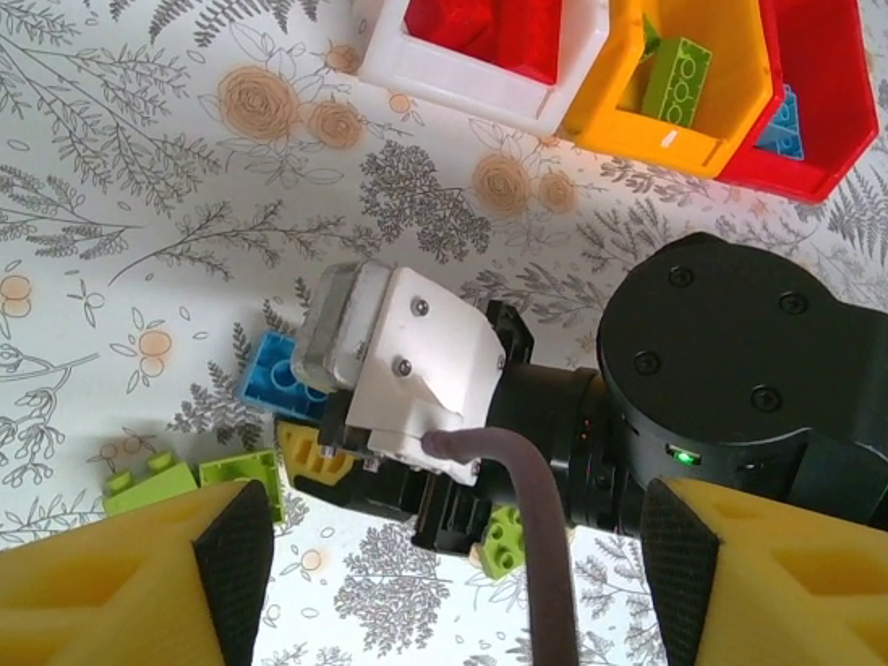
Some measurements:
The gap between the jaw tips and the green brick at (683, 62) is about 16 inches.
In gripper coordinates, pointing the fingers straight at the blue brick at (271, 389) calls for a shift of 3 inches to the left and 4 inches down.
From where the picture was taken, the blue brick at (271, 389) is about 11 inches away.
